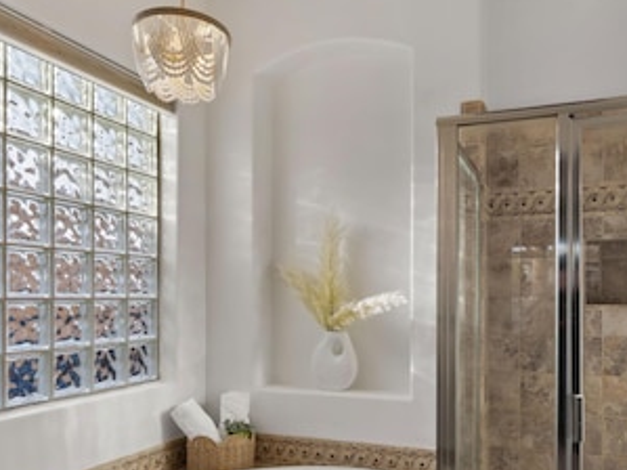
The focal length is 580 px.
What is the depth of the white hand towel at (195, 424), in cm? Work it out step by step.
Endpoints: (180, 402), (216, 443)
Actual span ≈ 24.7 cm
Span in pixels = sqrt((216 - 180)^2 + (443 - 402)^2) = 55 px
Depth = focal length * actual span / span in pixels = 580 * 24.7 / 55 = 260.5 cm
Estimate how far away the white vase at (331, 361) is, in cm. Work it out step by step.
Endpoints: (334, 331), (334, 390)
Actual span ≈ 27.8 cm
Span in pixels = 390 - 331 = 59 px
Depth = focal length * actual span / span in pixels = 580 * 27.8 / 59 = 273.3 cm
